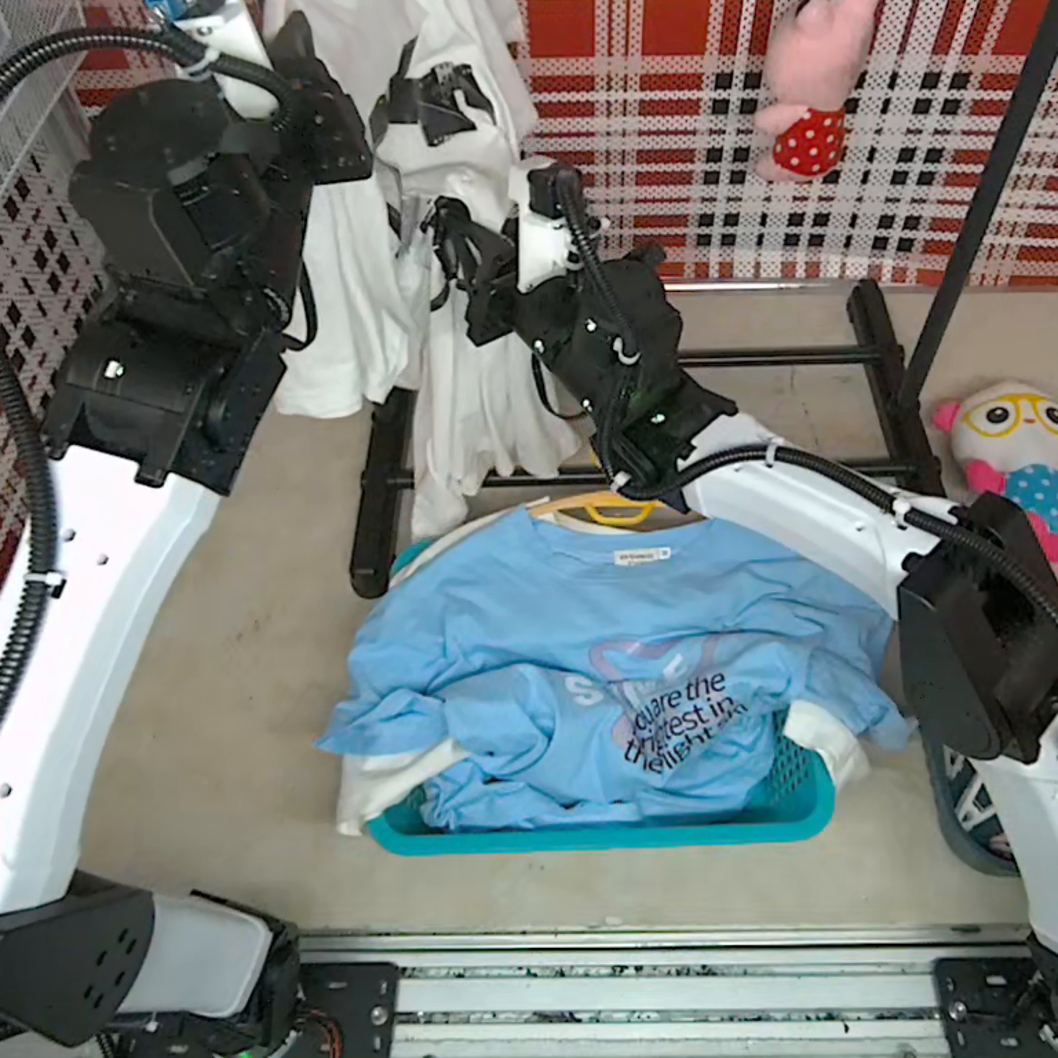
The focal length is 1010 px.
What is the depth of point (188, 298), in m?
0.444
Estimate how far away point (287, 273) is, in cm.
49.0
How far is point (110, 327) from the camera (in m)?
0.469
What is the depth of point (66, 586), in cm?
41.4
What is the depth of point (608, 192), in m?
1.191
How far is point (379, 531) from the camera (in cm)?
99.2
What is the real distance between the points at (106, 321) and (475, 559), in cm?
46.2
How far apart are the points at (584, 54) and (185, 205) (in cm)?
70.7
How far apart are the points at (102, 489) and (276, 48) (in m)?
0.251
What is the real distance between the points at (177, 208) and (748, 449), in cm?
38.2
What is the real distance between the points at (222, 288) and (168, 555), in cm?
12.0
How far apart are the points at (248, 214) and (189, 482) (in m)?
0.121
